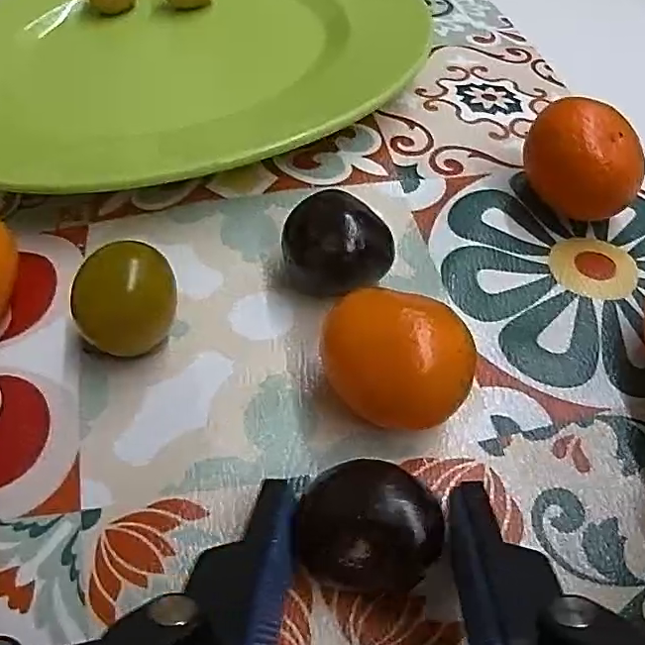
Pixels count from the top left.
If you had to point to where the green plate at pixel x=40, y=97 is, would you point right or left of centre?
left

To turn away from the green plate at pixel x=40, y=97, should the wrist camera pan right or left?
right

